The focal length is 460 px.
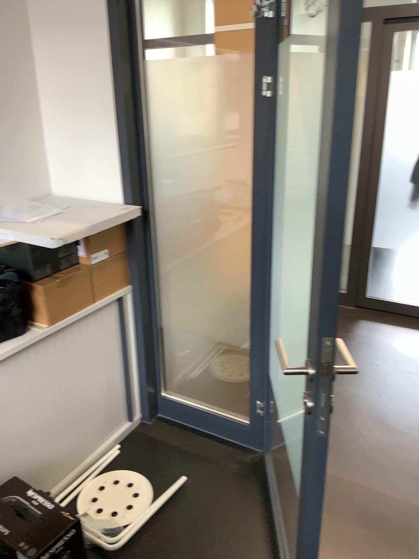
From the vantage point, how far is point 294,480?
6.30 feet

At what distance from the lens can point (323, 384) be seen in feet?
3.33

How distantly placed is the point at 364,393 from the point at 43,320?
180 cm

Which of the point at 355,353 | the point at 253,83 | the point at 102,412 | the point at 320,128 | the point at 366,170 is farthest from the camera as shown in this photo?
the point at 366,170

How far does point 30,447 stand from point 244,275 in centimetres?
112

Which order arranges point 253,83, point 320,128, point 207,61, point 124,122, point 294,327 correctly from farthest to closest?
point 124,122
point 207,61
point 253,83
point 294,327
point 320,128

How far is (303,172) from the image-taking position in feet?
5.87

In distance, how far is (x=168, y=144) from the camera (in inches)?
79.0

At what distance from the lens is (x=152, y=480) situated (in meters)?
2.06

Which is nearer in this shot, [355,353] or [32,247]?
[32,247]

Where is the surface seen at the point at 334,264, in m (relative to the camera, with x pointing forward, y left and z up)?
(0.93, -0.25, 0.02)

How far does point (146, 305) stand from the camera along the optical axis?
2.28m

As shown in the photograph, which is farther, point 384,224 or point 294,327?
point 384,224

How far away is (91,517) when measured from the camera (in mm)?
1859

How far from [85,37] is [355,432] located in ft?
7.21

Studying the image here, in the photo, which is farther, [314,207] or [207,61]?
[207,61]

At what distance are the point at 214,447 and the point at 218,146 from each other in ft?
4.64

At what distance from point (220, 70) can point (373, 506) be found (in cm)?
185

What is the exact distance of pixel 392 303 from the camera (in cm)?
354

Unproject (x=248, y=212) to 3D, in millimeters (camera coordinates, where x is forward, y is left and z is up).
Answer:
(1904, -165, 252)

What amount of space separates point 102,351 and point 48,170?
2.96 feet

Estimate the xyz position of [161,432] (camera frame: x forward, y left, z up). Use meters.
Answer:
(2.38, 0.24, -0.81)

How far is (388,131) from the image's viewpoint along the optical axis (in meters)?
3.25
